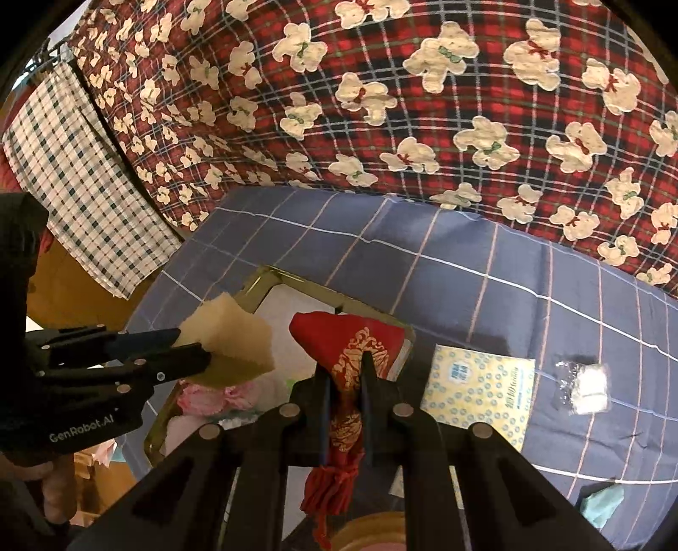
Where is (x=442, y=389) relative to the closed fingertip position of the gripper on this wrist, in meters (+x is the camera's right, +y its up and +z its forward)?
(0.075, -0.038, 0.049)

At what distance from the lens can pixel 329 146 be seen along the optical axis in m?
0.33

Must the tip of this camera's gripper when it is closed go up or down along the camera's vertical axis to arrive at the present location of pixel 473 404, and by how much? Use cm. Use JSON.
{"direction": "down", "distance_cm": 4.8}

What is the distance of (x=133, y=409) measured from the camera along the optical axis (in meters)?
0.07

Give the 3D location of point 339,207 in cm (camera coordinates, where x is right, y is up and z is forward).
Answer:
(-0.4, 13.4, 39.9)

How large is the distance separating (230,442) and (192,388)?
20.4 centimetres

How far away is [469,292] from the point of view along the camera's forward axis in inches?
10.73

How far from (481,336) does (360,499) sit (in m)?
0.20

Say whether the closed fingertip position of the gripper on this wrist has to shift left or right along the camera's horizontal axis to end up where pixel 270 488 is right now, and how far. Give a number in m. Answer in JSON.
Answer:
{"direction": "left", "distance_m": 0.018}

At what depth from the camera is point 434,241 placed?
1.054 feet

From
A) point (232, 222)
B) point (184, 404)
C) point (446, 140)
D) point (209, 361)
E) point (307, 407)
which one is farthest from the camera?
point (232, 222)

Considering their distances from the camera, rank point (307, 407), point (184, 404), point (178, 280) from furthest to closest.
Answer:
1. point (178, 280)
2. point (184, 404)
3. point (307, 407)

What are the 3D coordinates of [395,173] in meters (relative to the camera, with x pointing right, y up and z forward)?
(0.074, 0.164, 0.328)

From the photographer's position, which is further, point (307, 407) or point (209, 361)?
point (209, 361)

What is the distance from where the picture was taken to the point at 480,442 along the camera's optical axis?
60mm

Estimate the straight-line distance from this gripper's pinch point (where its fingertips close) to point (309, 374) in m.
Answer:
0.14

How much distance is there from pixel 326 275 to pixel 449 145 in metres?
0.22

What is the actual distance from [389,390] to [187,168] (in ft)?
2.47

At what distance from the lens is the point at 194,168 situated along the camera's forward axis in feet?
1.86

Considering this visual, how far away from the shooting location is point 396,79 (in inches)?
7.84

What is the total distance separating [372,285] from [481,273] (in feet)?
0.44

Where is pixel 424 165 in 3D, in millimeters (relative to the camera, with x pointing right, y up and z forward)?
(106, 162, 293)

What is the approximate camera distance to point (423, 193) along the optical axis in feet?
1.12

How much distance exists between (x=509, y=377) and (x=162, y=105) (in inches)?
26.80

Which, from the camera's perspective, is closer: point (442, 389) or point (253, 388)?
point (442, 389)

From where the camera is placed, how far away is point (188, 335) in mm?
151
